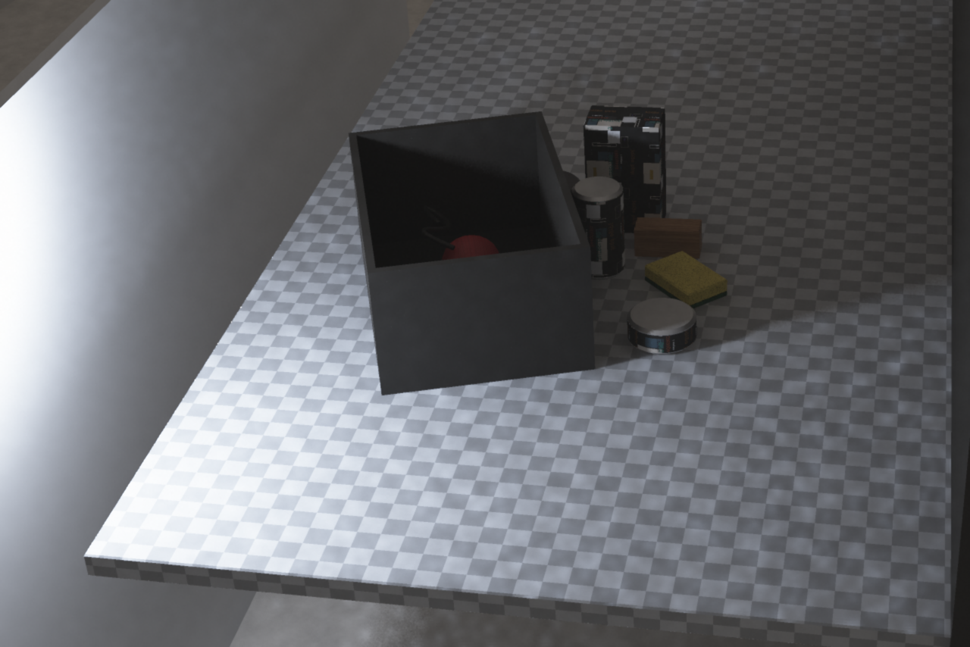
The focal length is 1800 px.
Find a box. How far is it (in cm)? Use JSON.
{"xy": [629, 156], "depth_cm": 240.0}
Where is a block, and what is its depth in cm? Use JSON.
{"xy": [667, 237], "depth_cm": 238.1}
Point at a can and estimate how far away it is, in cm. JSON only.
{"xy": [602, 223], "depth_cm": 231.2}
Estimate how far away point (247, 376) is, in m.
2.217
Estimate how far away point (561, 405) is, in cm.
211.9
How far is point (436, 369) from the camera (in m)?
2.152
